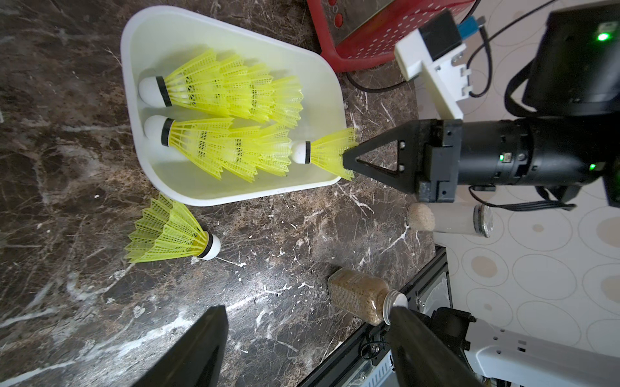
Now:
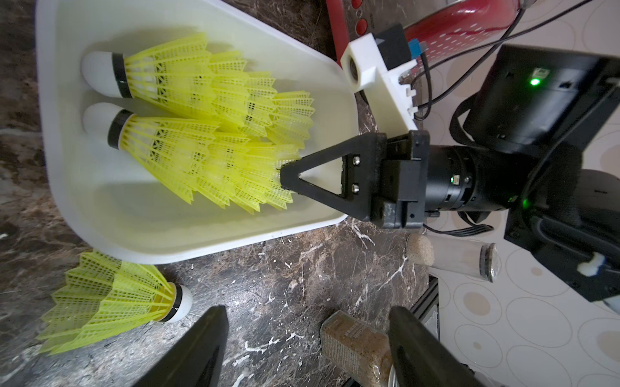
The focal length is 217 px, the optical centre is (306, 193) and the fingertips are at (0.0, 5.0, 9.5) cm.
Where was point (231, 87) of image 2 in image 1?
[238, 85]
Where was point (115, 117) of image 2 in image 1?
[163, 125]
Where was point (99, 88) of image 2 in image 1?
[151, 103]
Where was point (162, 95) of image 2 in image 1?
[192, 100]
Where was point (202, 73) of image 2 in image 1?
[216, 77]
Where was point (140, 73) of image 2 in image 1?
[176, 86]
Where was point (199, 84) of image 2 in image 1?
[215, 86]
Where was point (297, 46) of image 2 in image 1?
[283, 46]
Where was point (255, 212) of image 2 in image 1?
[263, 179]
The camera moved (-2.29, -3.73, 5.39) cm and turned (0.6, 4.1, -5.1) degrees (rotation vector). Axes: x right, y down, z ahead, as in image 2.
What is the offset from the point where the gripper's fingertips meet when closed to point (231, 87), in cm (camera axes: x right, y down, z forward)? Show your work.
Same point in image 1: (238, 85)
Lens distortion: small, but non-square pixels can throw off triangulation
Estimated depth ≈ 16.9 cm
Right of the camera ≈ -5.9 cm
Down from the camera ≈ -7.7 cm
Offset = (right, down, depth) − fingertips = (-5.9, -7.7, 16.9) − (0.0, 5.0, 9.5) = (-5.9, -12.7, 7.4) cm
Would the fingertips close on that exact spot? no
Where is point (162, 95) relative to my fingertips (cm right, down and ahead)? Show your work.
Same point in image 1: (192, 100)
Lens distortion: small, but non-square pixels can throw off triangulation
Estimated depth ≈ 15.6 cm
Right of the camera ≈ -10.4 cm
Down from the camera ≈ -6.6 cm
Offset = (right, down, depth) − fingertips = (-10.4, -6.6, 15.6) − (0.0, 5.0, 9.5) = (-10.4, -11.6, 6.1) cm
Would the fingertips close on that exact spot? no
